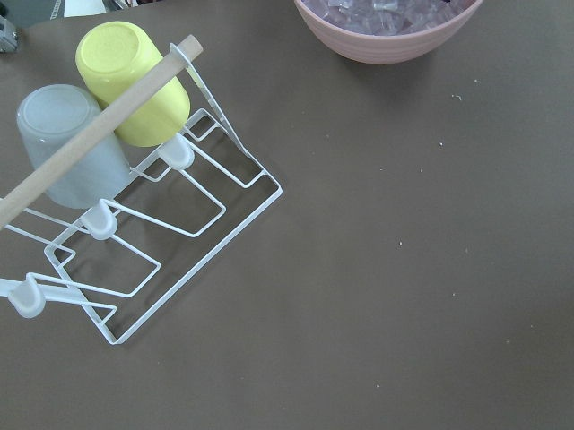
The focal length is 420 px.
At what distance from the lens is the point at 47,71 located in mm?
507

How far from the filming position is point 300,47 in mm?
469

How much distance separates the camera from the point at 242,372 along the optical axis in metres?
0.394

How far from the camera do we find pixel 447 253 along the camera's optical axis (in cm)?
39.6

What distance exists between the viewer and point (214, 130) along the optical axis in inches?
18.03

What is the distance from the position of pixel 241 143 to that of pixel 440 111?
8.17 inches

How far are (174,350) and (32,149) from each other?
0.221 meters

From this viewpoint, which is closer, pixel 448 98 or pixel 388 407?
pixel 388 407

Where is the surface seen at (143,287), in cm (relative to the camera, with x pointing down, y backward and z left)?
(7.1, -42.7, 14.8)

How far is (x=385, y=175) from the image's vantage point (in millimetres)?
422

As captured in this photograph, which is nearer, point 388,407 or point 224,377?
point 388,407

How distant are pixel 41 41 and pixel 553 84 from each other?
1.944ft

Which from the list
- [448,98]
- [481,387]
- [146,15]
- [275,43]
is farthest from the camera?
[146,15]

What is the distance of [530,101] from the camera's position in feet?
1.379

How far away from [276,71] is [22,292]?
1.078 feet

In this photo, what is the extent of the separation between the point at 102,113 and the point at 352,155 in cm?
24.5

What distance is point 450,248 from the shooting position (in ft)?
1.300

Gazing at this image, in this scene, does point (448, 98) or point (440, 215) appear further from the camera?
point (448, 98)

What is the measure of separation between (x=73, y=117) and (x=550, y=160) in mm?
424

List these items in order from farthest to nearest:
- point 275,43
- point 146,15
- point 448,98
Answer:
1. point 146,15
2. point 275,43
3. point 448,98

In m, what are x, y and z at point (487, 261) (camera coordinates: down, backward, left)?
(0.041, -0.389, -0.187)

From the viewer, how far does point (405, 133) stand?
1.409 ft

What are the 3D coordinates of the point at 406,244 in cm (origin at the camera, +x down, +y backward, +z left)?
(2.6, -40.3, -11.5)
